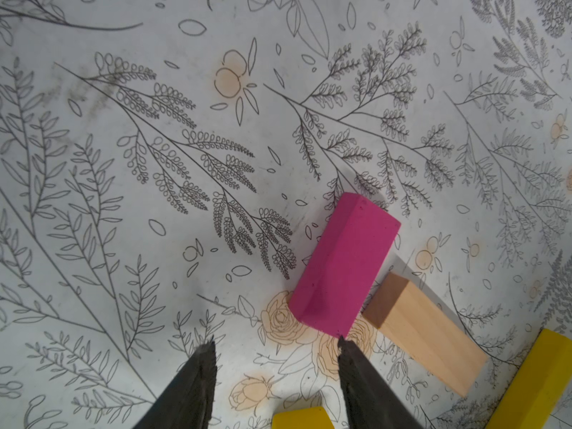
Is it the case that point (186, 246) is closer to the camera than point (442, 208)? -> Yes
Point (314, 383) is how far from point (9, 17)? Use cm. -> Roughly 18.6 cm
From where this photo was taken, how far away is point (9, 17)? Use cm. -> Roughly 7.0 cm
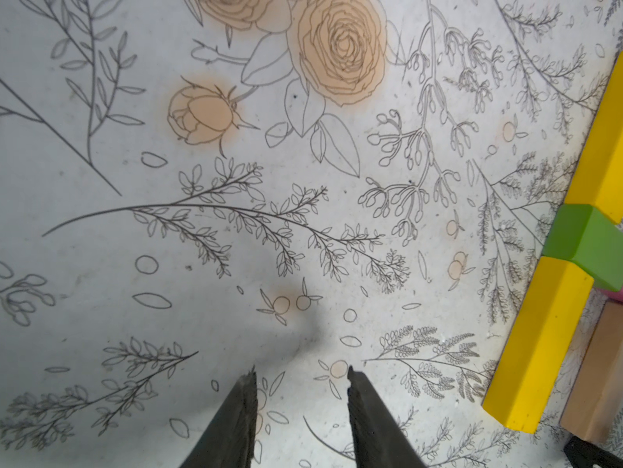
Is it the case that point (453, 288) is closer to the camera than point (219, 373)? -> No
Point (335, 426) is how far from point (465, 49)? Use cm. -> Roughly 16.5 cm
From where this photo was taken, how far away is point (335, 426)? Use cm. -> Roughly 11.8 cm
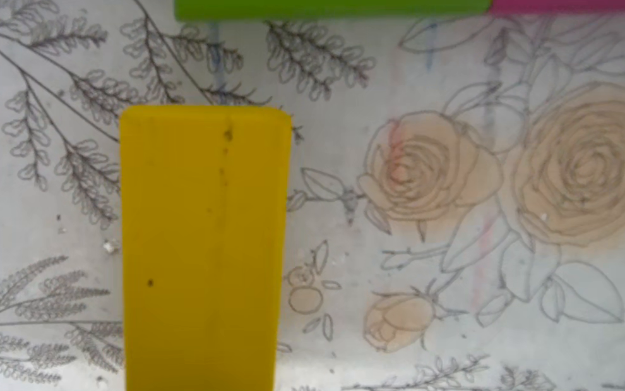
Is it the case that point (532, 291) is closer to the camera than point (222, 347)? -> No
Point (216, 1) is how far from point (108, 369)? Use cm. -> Roughly 9.4 cm
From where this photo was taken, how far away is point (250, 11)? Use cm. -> Roughly 7.9 cm
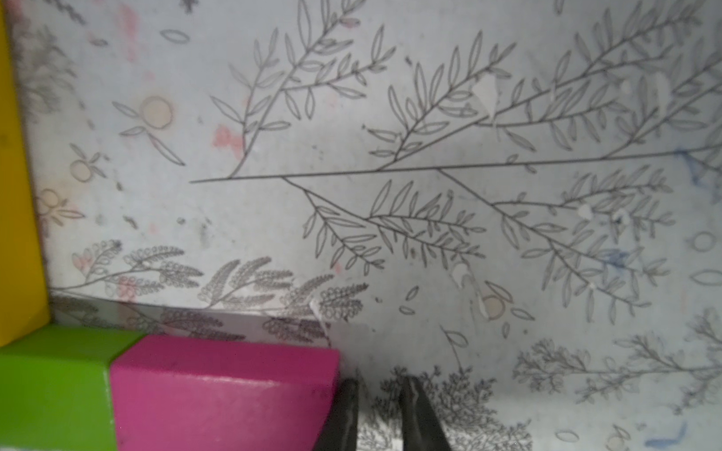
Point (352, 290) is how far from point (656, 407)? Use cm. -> Roughly 10.5 cm
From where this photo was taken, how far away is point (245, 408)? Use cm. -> Roughly 8.3 cm
